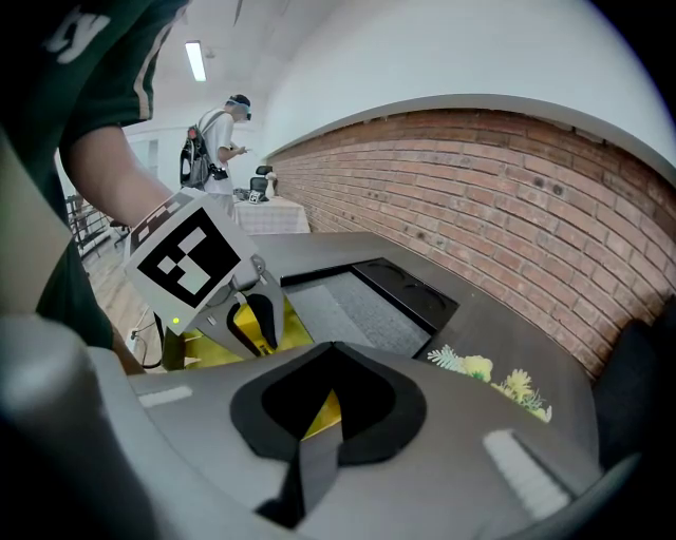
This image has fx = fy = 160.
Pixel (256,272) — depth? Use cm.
about 12.9 cm
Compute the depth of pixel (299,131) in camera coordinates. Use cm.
about 132.0 cm
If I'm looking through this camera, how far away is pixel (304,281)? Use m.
about 0.275 m
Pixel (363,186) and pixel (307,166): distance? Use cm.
about 94.7 cm
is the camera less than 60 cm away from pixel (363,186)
no
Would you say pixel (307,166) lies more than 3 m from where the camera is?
no
